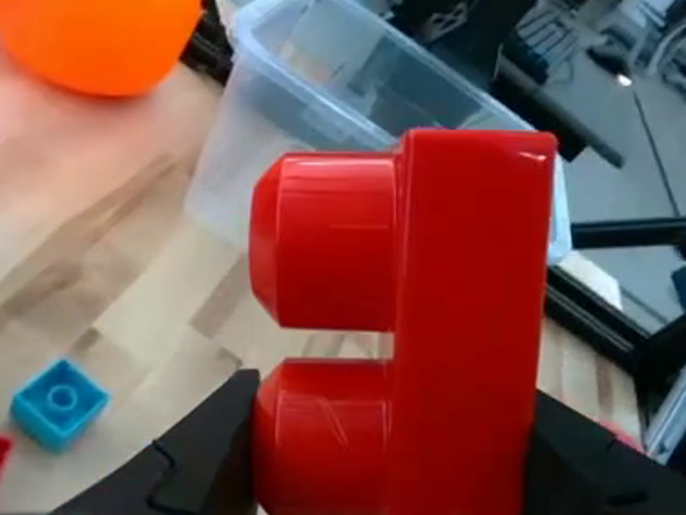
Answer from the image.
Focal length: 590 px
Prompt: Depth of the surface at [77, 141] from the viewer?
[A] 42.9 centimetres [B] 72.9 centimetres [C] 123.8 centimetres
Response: A

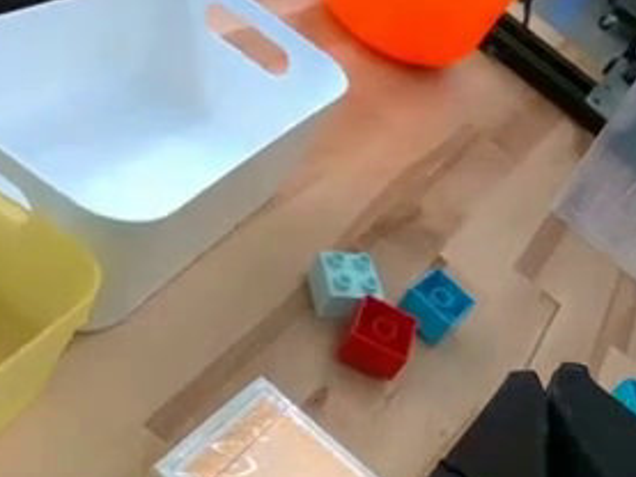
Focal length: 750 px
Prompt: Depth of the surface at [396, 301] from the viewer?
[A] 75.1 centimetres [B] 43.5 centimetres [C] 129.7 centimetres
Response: B

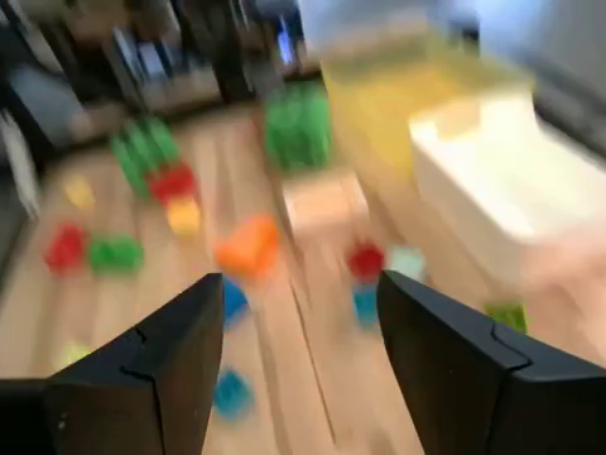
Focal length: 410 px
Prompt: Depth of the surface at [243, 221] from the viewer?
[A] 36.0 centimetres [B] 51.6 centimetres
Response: B

